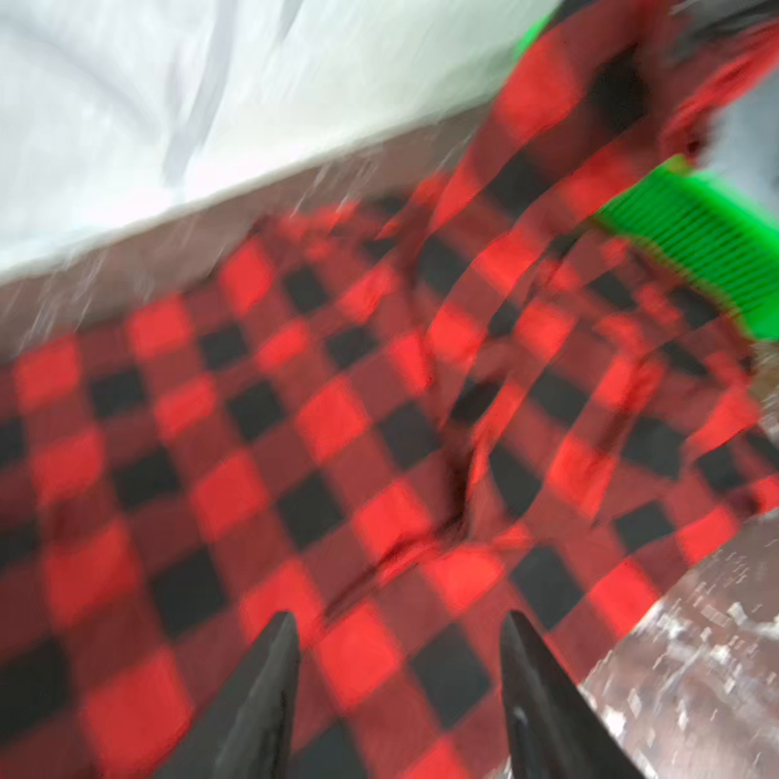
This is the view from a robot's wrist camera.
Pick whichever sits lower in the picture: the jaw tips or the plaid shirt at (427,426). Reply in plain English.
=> The jaw tips are lower in the picture.
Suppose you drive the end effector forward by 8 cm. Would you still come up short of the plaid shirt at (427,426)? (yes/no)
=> yes
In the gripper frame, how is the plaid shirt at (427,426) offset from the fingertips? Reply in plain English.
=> Measured from the fingertips in the end effector's frame, the plaid shirt at (427,426) lies 2.1 cm right, 7.0 cm down and 19.8 cm forward.
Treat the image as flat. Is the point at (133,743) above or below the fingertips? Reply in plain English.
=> The point at (133,743) appears below the fingertips in the image.
